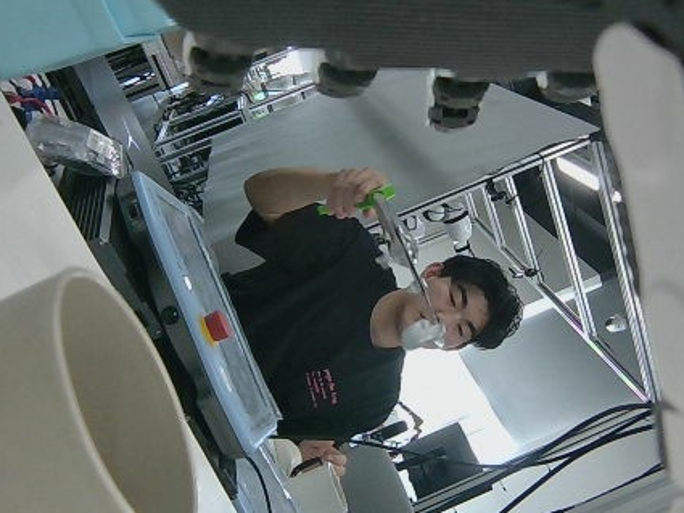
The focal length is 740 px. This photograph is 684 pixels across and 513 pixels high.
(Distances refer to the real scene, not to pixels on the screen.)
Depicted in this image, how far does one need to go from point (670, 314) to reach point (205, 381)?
0.599 metres

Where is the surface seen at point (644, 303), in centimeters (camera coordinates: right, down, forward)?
(6.5, 1.0, 15.7)

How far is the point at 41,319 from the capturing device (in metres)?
0.170

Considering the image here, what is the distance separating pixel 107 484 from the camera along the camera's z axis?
6.31 inches

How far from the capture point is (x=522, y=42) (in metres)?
0.115

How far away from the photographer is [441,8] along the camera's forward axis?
110mm

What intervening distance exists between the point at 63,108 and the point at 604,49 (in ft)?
2.880

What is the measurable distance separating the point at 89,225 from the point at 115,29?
0.237 meters

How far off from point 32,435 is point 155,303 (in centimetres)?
57.3

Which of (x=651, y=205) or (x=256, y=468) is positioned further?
(x=256, y=468)

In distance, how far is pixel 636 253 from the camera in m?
0.154

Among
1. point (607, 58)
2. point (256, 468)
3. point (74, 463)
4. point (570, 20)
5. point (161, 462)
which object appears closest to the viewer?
point (570, 20)

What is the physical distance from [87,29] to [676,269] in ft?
1.482

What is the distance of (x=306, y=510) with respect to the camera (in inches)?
46.89

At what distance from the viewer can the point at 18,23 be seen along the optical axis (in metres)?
0.497

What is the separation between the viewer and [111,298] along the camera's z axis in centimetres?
21.0

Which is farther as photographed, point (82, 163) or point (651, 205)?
point (82, 163)

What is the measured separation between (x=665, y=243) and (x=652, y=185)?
1.2 centimetres

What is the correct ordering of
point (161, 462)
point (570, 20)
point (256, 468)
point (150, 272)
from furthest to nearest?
point (256, 468) > point (150, 272) > point (161, 462) > point (570, 20)

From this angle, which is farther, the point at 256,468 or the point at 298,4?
the point at 256,468

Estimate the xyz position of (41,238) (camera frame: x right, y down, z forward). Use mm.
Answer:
(-186, -11, 473)

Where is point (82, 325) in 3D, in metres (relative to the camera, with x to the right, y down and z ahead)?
(-0.071, 0.019, 0.209)

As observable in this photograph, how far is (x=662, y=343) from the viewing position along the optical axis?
154 mm
